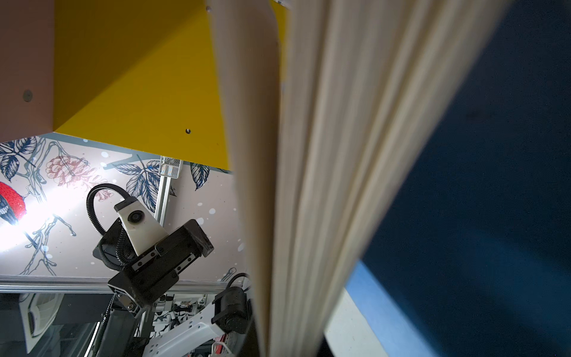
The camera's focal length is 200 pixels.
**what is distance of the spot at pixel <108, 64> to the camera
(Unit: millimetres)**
210 mm

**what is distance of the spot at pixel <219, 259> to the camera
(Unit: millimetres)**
833 mm

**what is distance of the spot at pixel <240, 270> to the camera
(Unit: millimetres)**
883 mm

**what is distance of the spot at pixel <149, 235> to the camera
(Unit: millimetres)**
327 mm

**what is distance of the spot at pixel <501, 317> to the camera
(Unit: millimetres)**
65 mm

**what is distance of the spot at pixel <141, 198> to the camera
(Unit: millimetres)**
677 mm

